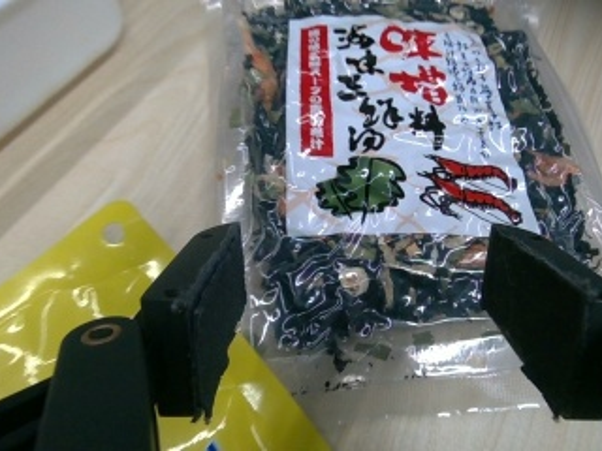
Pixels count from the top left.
Question: What distance is the spot at pixel 332,335 from the camera at? Report lengths in centimeters.
Answer: 13.6 centimeters

Question: 20 centimeters — is the spot at pixel 264,307 closer than that to the camera?
Answer: Yes

Question: Report the depth value at the spot at pixel 61,61. Report lengths in centimeters.
Answer: 17.6 centimeters

Question: At what distance from the camera does the spot at pixel 25,38 appear? Report lengths in centimeters.
Answer: 15.6 centimeters

Question: Which has the larger depth value, the spot at pixel 416,177 or the spot at pixel 290,346?
Answer: The spot at pixel 416,177

Question: Could you estimate how far the spot at pixel 525,277 is from the camera? Report lengths in centimeters.
Answer: 8.1 centimeters

Question: How far is the spot at pixel 25,38 from the spot at pixel 332,335? Report lengths in centimeters.
Answer: 15.5 centimeters

